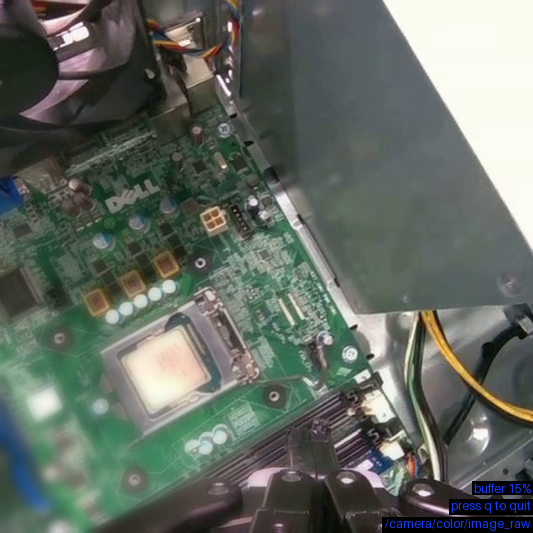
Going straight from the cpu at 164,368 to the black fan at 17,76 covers 5.2 inches.
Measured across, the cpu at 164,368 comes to 1.3 inches.
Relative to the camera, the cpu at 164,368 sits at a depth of 8.2 inches.
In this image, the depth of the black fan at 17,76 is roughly 4.9 inches.
